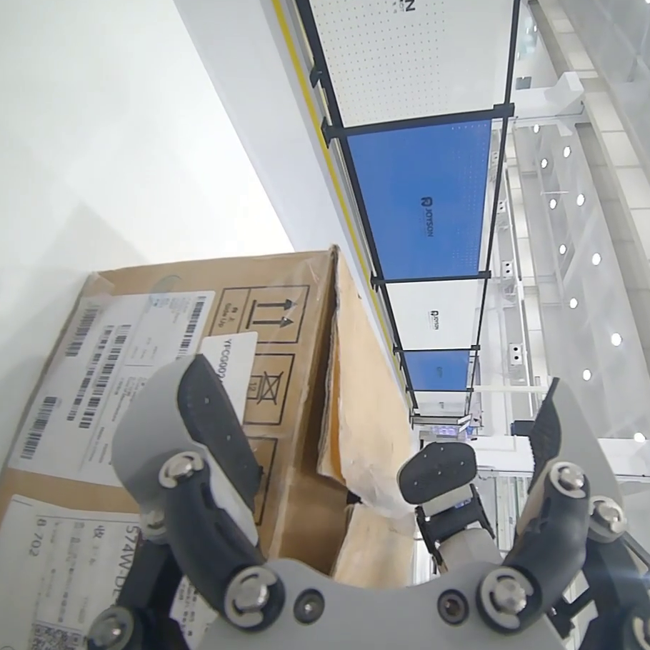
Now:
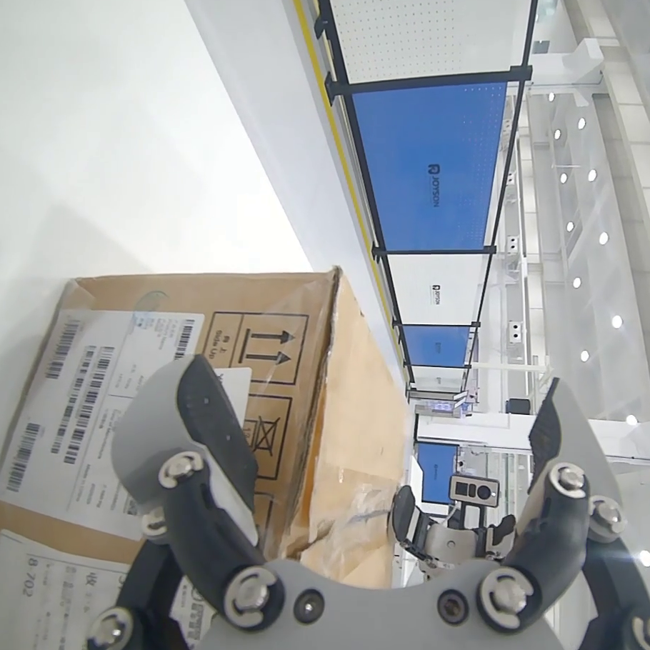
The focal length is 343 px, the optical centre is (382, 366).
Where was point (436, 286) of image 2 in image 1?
[434, 312]
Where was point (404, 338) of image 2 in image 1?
[405, 364]
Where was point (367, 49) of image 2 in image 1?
[359, 96]
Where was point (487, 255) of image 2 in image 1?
[482, 279]
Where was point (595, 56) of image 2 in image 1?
[575, 88]
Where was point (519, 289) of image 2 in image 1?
[517, 312]
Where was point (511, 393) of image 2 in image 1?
[515, 416]
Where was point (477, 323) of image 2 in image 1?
[477, 347]
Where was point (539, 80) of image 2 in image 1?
[523, 114]
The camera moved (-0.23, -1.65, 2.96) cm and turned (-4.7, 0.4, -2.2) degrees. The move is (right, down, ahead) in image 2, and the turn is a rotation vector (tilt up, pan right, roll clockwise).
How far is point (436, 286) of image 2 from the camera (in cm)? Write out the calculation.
Match in image 1: (434, 312)
Lens distortion: small
Without the rotation = (434, 312) rotated by (4.7, -0.4, 2.2) degrees = (435, 285)
Parallax in x = 435 − 436 = -1 px, too small to triangulate
Depth ≈ 364.8 cm
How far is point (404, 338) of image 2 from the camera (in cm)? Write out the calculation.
Match in image 1: (405, 364)
Lens distortion: small
Without the rotation = (405, 364) rotated by (4.7, -0.4, 2.2) degrees = (403, 337)
Parallax in x = 403 − 404 = -1 px, too small to triangulate
Depth ≈ 435.0 cm
